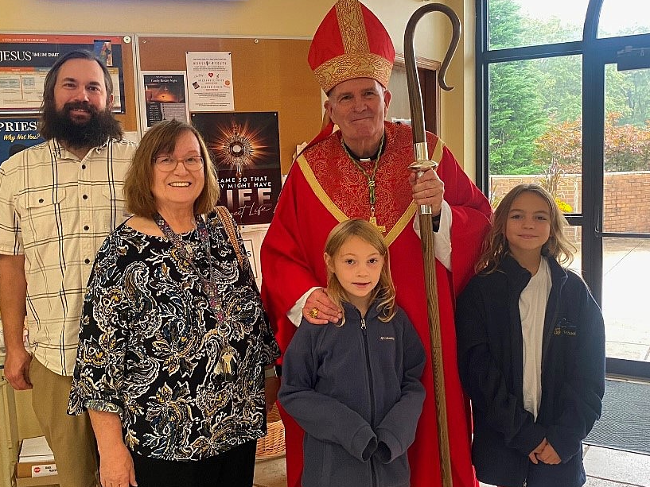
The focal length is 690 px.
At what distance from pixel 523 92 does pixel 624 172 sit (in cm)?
88

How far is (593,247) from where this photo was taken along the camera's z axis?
182 inches

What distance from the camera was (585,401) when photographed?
1992 mm

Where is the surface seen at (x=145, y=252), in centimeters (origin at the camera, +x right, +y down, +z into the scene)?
(-43, 2, 162)

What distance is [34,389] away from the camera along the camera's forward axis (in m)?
2.06

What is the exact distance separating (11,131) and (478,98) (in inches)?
126

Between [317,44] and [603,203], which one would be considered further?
[603,203]

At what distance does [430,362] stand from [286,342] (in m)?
0.43

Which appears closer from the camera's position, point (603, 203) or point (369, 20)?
point (369, 20)

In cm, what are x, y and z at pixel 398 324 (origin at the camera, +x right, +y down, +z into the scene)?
(19, 21, 183)

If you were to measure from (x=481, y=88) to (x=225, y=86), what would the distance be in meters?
2.27

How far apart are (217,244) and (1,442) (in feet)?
5.40

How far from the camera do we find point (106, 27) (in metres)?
3.13

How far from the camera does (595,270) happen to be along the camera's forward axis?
4641 millimetres

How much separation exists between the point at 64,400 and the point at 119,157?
0.75 m

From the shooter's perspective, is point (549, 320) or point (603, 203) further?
point (603, 203)

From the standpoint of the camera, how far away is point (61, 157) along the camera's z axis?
2044mm

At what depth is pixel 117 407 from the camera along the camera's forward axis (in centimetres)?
163

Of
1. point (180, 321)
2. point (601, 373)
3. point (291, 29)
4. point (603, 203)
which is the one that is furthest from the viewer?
point (603, 203)

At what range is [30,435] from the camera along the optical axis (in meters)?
3.21

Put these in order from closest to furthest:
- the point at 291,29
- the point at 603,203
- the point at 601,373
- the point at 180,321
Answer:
the point at 180,321 → the point at 601,373 → the point at 291,29 → the point at 603,203

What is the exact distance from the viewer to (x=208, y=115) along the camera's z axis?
3338mm

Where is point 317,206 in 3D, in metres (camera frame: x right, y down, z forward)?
(-0.03, -0.11, 2.15)
